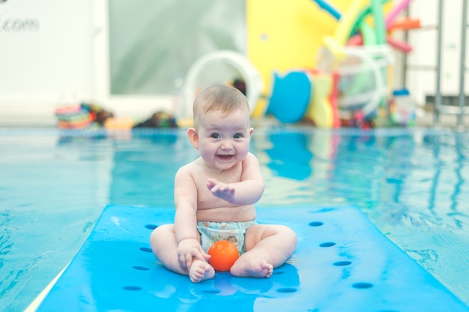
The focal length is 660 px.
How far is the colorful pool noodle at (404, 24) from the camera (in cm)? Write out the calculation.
Opposite edges: (387, 29), (421, 26)
Physical size ≈ 28.5 cm
Size in the image = √((421 − 387)² + (29 − 26)²) = 34 px
Distance = focal length × physical size ÷ size in the image = 660 × 28.5 ÷ 34 = 553.2 cm
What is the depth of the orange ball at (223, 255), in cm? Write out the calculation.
Opposite edges: (223, 240), (223, 271)
Physical size ≈ 7.7 cm
Size in the image = 271 − 240 = 31 px
Distance = focal length × physical size ÷ size in the image = 660 × 7.7 ÷ 31 = 163.9 cm
